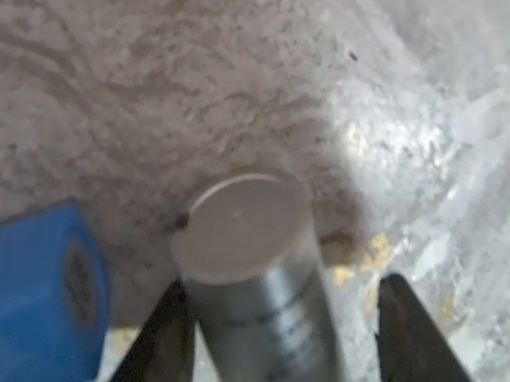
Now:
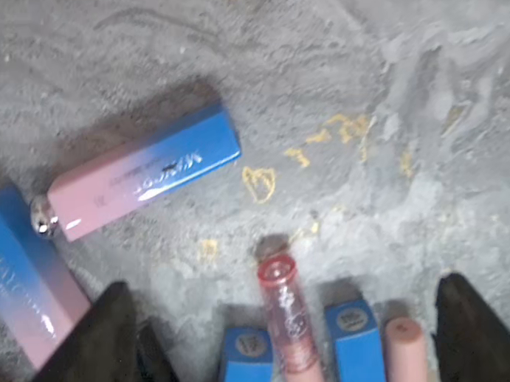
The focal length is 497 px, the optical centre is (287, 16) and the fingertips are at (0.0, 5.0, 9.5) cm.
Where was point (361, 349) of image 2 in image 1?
out of view
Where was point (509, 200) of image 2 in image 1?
out of view
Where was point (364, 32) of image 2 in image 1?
[423, 80]
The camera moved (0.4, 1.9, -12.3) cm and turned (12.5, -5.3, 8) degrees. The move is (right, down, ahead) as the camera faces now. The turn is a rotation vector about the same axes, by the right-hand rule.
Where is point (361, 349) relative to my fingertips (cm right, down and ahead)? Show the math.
In image 1: out of view, so can't triangulate
Depth: about 20.2 cm
Right of the camera: about 3.0 cm
Down from the camera: about 12.7 cm
From the fingertips = (right, down, depth) - fingertips = (3.0, 12.7, 20.2) - (0.0, 5.0, 9.5) = (3.0, 7.7, 10.7) cm
If I closed now, would that point be between the fingertips? no
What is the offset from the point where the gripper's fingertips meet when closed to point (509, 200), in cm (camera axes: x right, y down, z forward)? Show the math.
In image 1: out of view, so can't triangulate
Depth: about 22.5 cm
Right of the camera: about 10.1 cm
Down from the camera: about 7.8 cm
From the fingertips = (right, down, depth) - fingertips = (10.1, 7.8, 22.5) - (0.0, 5.0, 9.5) = (10.1, 2.8, 13.0) cm
If I closed now, would that point be between the fingertips? no
